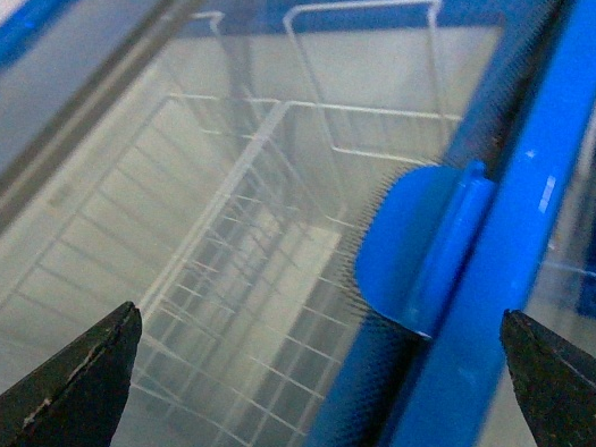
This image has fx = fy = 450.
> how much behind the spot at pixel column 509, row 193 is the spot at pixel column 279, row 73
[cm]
29.1 cm
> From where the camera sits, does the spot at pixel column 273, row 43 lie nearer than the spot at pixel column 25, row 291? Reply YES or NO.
YES
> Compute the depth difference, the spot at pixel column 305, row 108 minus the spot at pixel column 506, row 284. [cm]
33.1 cm
